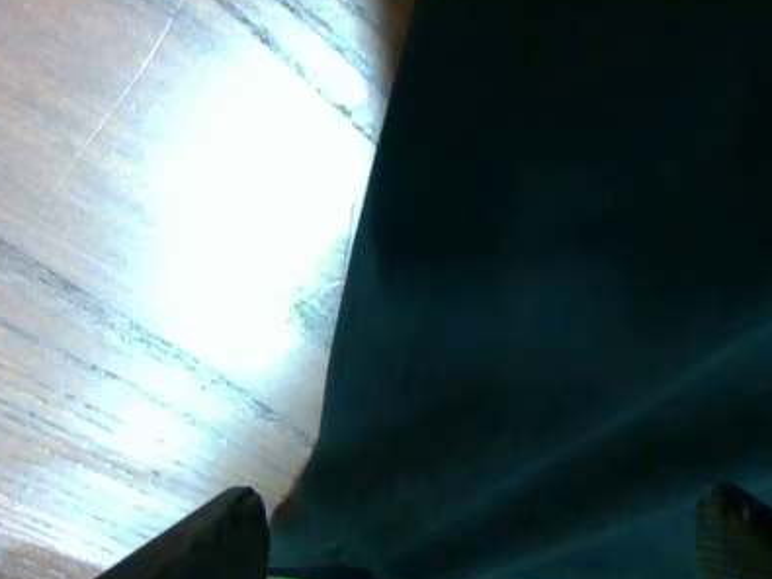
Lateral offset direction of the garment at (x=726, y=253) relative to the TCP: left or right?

Confirmed: right.

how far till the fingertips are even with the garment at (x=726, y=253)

That'd be 5.5 cm.

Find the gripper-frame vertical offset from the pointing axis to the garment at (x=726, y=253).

It's 2.1 cm up.

